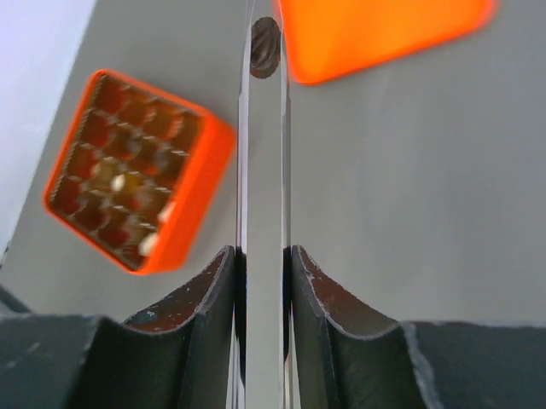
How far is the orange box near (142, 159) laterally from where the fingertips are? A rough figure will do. Left by 14 cm
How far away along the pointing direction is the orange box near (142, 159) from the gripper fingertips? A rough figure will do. Approx. 20 cm
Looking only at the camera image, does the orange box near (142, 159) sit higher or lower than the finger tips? Higher
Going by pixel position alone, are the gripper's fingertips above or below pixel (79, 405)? Above
